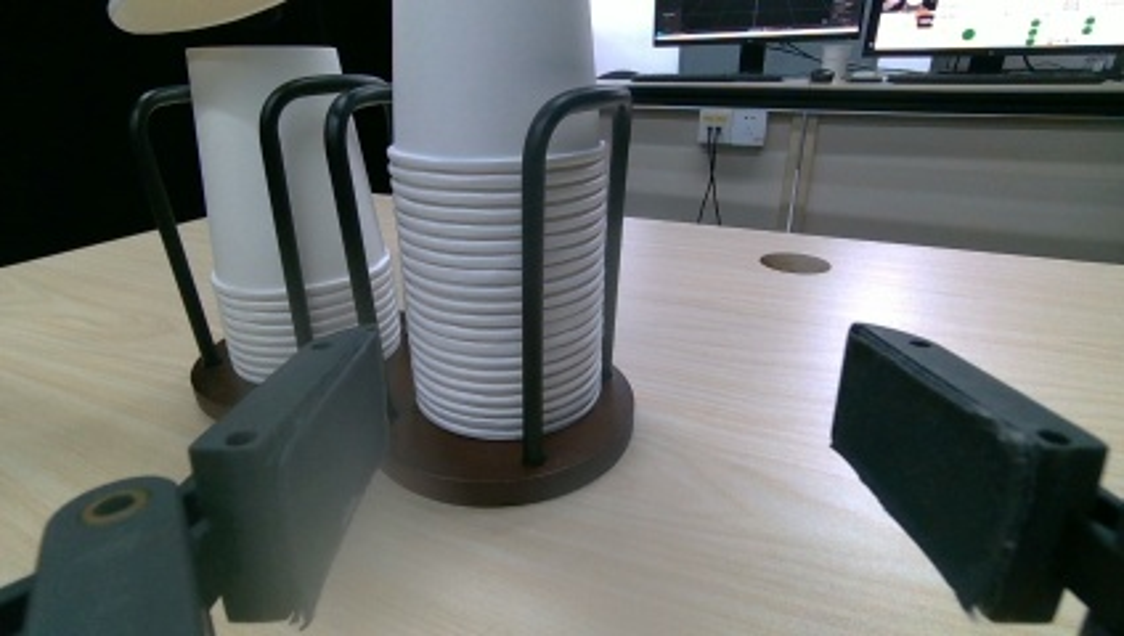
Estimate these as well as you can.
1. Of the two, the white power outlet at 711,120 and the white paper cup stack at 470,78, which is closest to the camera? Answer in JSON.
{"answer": "white paper cup stack"}
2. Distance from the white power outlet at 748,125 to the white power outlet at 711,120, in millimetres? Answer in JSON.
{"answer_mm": 96}
